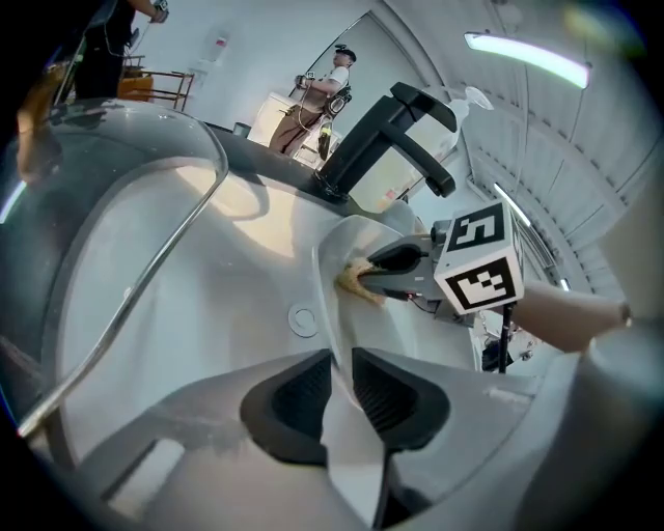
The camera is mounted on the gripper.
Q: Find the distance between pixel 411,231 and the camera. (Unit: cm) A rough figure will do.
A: 124cm.
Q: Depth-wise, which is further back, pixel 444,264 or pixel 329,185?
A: Pixel 329,185.
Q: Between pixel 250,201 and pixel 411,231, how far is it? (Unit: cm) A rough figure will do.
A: 135cm.
